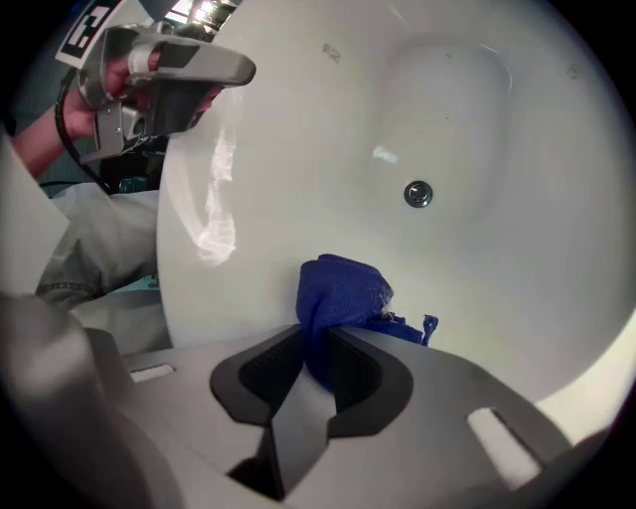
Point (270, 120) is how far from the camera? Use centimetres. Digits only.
22.7
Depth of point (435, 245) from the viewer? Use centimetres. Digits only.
28.8
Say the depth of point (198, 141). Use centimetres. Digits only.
16.9
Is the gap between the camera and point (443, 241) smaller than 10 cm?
No
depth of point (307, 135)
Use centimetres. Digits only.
28.1
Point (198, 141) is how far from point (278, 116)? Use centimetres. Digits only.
15.9
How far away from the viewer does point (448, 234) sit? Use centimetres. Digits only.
27.1
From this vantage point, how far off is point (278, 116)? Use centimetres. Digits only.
23.2
